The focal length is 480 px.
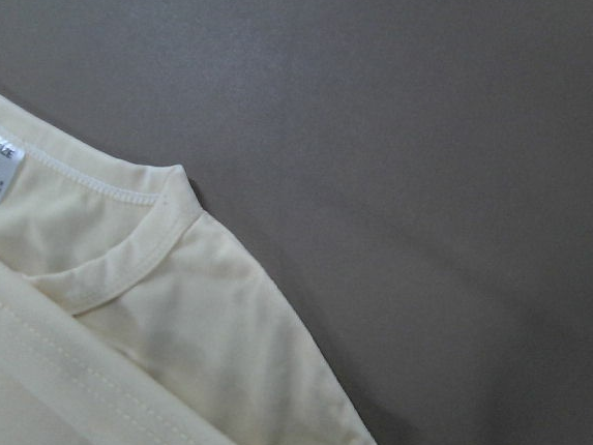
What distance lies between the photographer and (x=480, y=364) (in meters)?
0.159

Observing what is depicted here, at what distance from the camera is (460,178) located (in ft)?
0.565

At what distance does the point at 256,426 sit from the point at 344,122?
0.116m

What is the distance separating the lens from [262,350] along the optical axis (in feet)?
0.562

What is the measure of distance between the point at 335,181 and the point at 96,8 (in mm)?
138

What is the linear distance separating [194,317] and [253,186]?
5.4cm

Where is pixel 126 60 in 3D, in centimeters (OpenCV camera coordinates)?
(-7.4, -7.0, 20.9)

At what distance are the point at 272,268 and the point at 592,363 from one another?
0.112 metres

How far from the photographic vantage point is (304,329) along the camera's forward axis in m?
0.170

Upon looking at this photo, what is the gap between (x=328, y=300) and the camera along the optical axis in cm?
17.3

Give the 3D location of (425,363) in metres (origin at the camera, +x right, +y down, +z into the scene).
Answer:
(0.044, 0.048, 0.163)

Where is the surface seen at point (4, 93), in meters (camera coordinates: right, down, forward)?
(-0.132, -0.058, 0.219)

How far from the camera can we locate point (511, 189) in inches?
6.61

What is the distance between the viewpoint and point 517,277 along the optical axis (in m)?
0.162

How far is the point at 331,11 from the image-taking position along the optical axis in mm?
195

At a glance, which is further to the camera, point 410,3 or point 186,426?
point 410,3

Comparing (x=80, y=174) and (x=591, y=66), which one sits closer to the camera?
(x=591, y=66)

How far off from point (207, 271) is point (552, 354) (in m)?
0.123

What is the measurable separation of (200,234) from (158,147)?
4.3 centimetres

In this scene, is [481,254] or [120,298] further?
[120,298]

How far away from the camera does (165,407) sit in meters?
0.171
